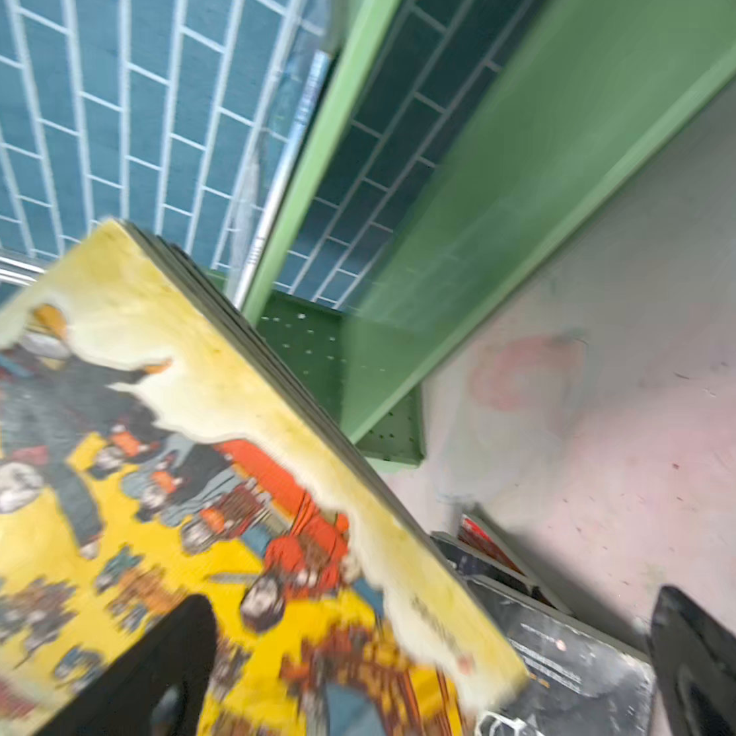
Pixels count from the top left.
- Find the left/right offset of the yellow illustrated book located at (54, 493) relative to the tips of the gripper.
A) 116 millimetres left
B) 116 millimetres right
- A
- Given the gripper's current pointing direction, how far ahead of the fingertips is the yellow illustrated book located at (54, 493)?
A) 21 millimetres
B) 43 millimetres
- B
